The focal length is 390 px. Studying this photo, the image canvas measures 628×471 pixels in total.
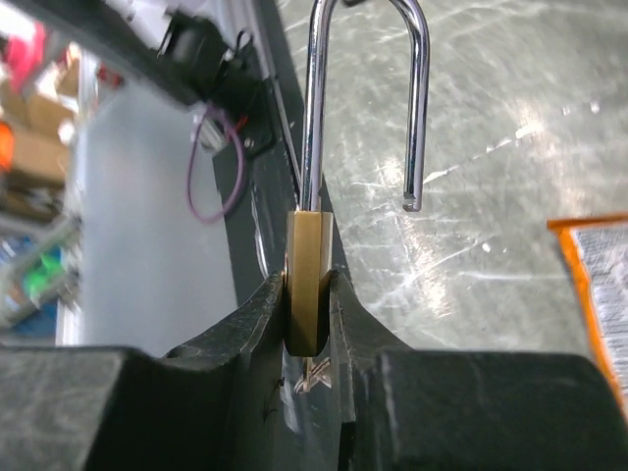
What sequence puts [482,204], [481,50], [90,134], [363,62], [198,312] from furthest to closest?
[90,134] > [198,312] > [363,62] > [481,50] > [482,204]

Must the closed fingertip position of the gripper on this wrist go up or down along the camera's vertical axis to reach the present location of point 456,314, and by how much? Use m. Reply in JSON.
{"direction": "down", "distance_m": 0.052}

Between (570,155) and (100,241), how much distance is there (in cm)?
73.9

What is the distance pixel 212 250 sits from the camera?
20.80 inches

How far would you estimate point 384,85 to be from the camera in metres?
0.439

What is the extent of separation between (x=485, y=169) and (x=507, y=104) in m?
0.065

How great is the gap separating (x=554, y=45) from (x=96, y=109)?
910 millimetres

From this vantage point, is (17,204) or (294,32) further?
(17,204)

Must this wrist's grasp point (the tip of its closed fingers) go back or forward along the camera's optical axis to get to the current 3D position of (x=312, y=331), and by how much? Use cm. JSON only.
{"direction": "back", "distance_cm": 2.8}

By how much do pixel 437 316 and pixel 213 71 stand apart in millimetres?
383

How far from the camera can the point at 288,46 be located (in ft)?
1.815

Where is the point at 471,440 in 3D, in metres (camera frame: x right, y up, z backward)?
(0.011, -0.016, -0.029)

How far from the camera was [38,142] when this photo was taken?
211.5 centimetres

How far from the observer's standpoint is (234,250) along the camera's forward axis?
503 mm

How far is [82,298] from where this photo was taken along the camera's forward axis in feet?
2.292

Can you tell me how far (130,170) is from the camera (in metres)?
0.714

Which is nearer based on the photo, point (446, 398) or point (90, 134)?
point (446, 398)

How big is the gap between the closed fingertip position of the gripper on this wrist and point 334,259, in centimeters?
27.2

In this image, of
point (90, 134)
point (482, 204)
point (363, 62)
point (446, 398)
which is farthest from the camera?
point (90, 134)

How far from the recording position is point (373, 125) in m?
0.435

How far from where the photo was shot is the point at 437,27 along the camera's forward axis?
1.374ft

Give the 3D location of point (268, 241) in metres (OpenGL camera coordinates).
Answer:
(-0.065, -0.010, -0.474)

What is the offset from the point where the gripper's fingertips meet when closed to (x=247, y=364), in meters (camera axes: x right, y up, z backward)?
(-0.007, -0.004, 0.082)

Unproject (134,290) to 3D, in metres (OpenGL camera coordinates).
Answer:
(-0.297, -0.092, -0.611)

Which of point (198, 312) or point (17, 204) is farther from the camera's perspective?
point (17, 204)

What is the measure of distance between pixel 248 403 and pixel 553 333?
0.300 metres
